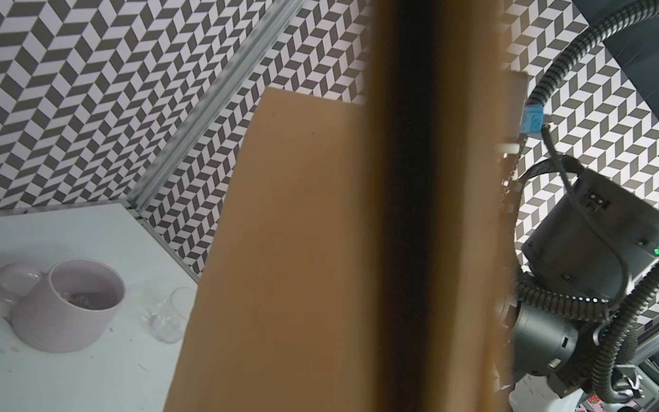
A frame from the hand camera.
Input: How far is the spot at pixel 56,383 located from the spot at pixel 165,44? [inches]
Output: 19.3
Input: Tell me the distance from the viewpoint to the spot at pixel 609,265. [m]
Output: 0.148
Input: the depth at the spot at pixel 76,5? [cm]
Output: 44.4
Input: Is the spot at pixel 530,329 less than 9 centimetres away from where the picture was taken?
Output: no
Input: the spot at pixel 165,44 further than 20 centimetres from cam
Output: yes
